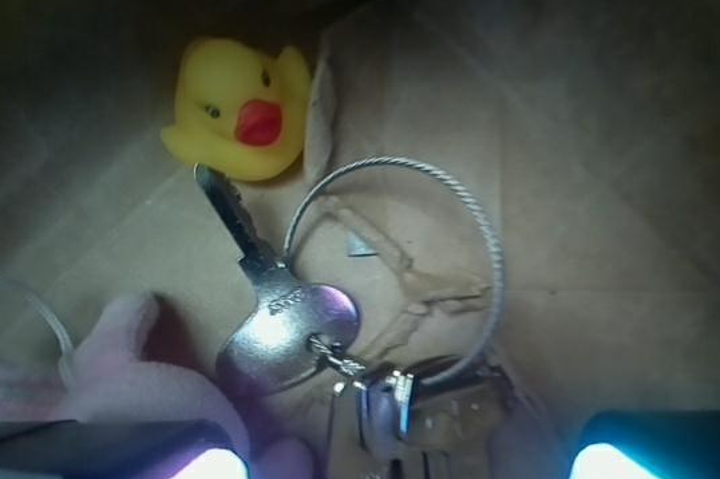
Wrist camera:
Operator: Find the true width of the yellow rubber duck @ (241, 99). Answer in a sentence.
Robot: Measured across, the yellow rubber duck @ (241, 99) comes to 3 centimetres.
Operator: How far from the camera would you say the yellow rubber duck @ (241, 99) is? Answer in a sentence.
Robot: Seen from the camera, the yellow rubber duck @ (241, 99) lies at a depth of 9 centimetres.
